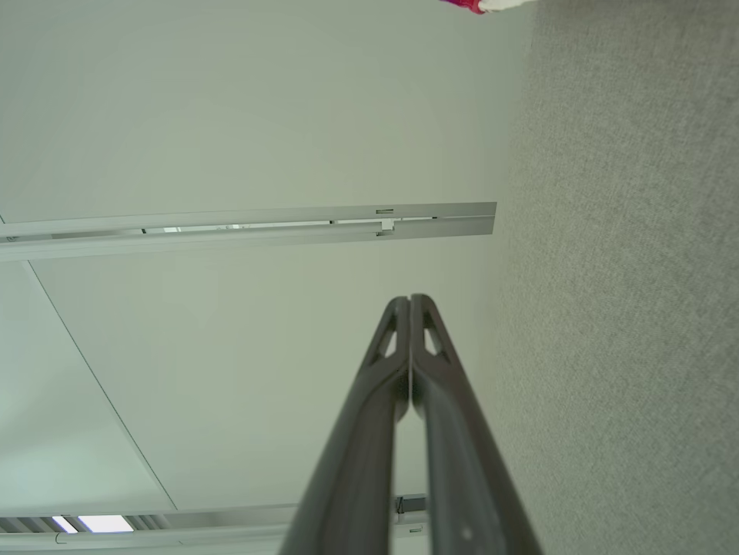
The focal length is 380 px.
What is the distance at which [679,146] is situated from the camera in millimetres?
139

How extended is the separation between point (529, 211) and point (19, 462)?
4.713 ft

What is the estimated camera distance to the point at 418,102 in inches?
25.21

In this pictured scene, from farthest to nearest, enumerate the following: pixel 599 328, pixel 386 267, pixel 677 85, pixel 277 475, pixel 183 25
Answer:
1. pixel 277 475
2. pixel 386 267
3. pixel 183 25
4. pixel 599 328
5. pixel 677 85

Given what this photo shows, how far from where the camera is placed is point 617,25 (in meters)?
0.172

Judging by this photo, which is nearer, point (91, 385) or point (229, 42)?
point (229, 42)

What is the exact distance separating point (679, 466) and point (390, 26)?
25.55 inches

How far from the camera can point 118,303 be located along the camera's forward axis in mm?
819

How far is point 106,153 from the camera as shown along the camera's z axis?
26.63 inches

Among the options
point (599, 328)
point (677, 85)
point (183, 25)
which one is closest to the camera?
point (677, 85)

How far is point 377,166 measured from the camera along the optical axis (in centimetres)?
69.7

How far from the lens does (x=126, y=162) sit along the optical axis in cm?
68.6

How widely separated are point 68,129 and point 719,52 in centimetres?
84.4

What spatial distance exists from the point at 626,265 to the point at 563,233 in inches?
2.58

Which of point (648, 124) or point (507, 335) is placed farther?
point (507, 335)

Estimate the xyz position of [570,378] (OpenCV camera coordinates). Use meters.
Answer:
(0.132, 0.066, 0.239)

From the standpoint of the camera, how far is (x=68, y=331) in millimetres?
848

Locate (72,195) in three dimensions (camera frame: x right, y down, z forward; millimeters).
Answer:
(-537, -149, 712)

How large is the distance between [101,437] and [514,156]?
119.0 centimetres

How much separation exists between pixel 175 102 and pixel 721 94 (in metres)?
0.715

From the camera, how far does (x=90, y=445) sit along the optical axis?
102.7cm

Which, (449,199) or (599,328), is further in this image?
(449,199)

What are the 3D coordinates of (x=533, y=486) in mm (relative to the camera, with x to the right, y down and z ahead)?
(141, 179, 313)
